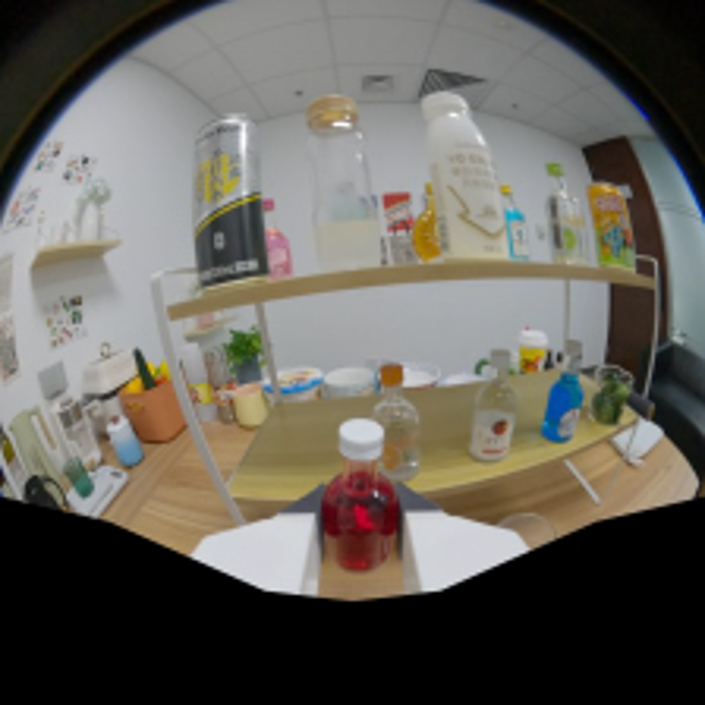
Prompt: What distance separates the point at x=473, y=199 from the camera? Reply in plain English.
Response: The point at x=473, y=199 is at a depth of 14.6 centimetres.

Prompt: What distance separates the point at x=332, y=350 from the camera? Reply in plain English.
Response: The point at x=332, y=350 is at a depth of 206.8 centimetres.

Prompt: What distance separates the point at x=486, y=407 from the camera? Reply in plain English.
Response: The point at x=486, y=407 is at a depth of 20.0 centimetres.

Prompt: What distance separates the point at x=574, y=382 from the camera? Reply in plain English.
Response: The point at x=574, y=382 is at a depth of 19.3 centimetres.

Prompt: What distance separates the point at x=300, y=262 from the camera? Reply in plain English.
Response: The point at x=300, y=262 is at a depth of 189.1 centimetres.

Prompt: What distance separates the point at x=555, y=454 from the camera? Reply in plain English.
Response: The point at x=555, y=454 is at a depth of 19.1 centimetres.

